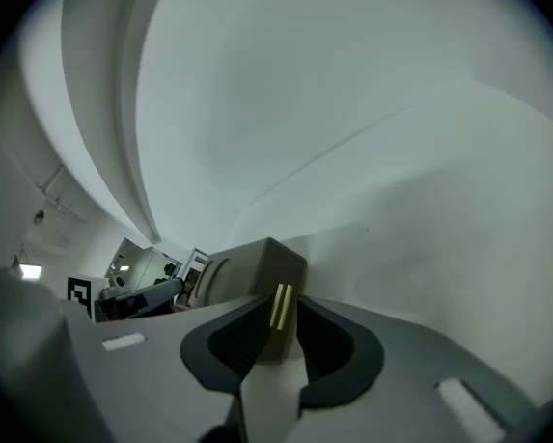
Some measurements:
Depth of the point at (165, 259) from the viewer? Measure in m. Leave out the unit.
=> 3.95
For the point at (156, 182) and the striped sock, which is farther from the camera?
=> Not visible
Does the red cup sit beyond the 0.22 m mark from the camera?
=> Not in this picture
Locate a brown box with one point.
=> (253, 263)
